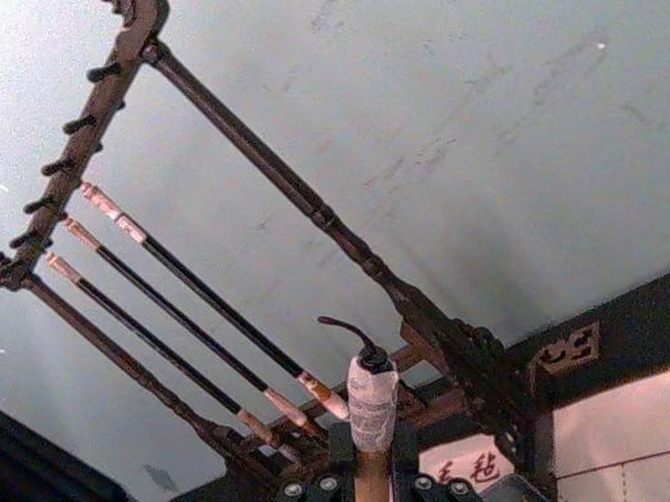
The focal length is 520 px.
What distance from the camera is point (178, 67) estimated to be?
270 millimetres

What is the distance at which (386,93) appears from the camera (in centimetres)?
35.1

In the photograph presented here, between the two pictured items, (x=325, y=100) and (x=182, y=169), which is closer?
(x=325, y=100)

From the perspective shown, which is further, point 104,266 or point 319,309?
point 104,266

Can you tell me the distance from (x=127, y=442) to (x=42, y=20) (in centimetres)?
64.4

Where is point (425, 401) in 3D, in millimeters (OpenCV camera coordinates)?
(61, 102, 343)

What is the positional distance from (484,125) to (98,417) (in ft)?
2.430

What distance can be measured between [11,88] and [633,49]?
490 millimetres

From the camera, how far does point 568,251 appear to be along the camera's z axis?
0.369 meters

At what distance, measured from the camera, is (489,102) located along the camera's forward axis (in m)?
0.331

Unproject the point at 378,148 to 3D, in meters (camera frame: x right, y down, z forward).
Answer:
(0.031, -0.074, 0.377)

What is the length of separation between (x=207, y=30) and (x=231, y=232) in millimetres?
174

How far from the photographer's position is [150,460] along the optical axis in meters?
0.836

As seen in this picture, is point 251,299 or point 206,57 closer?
point 206,57

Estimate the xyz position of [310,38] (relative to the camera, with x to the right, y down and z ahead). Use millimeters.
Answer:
(-16, -141, 348)

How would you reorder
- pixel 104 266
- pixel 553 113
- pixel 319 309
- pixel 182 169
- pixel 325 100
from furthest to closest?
pixel 104 266
pixel 319 309
pixel 182 169
pixel 325 100
pixel 553 113

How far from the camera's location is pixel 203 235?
1.604 feet

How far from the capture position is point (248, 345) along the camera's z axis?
561 millimetres

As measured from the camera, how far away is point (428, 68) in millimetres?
332

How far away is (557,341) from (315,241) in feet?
0.689

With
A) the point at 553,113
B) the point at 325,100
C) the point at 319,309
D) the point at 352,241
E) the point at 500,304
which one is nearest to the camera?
the point at 352,241

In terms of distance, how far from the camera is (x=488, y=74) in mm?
322

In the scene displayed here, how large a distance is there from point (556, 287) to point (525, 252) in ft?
0.128
